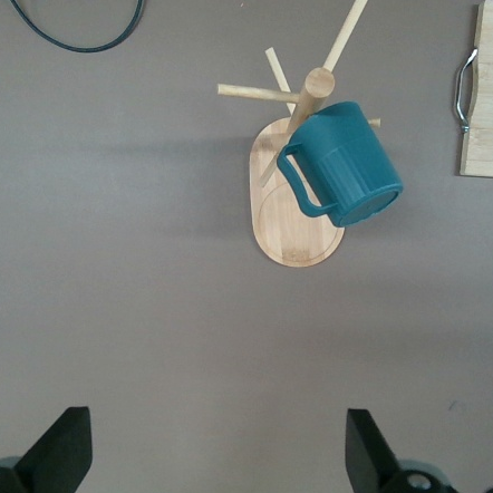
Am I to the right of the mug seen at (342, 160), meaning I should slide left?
No

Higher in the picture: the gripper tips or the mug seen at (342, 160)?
The mug seen at (342, 160) is higher in the picture.

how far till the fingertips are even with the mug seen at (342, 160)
9.3 in from the fingertips.

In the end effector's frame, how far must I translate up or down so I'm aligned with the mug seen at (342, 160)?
It's 5.6 in up.

